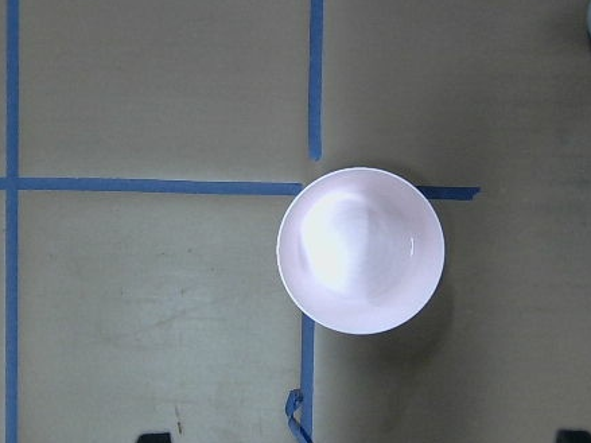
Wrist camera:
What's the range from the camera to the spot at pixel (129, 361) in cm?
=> 50.9 cm
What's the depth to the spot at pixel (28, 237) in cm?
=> 50.9 cm
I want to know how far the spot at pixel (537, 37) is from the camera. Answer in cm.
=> 46.7 cm
